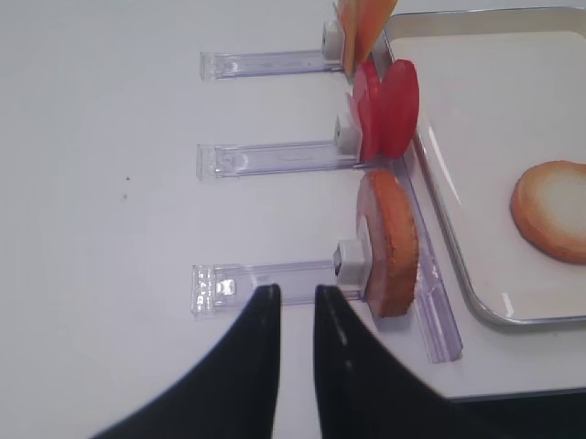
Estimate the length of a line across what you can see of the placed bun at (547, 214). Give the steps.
True size: about 7.4 cm
Edge pixels: (547, 162), (547, 255)
Apparent size = 255 - 162 = 93 px
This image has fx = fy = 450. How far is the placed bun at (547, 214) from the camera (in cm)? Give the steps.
Distance = focal length * true size / apparent size = 450 * 7.4 / 93 = 35.8 cm
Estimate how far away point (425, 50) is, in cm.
46.2
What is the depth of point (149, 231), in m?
0.36
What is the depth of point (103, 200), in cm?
37.1
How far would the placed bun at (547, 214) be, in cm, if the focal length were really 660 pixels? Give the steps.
Distance = focal length * true size / apparent size = 660 * 7.4 / 93 = 52.5 cm
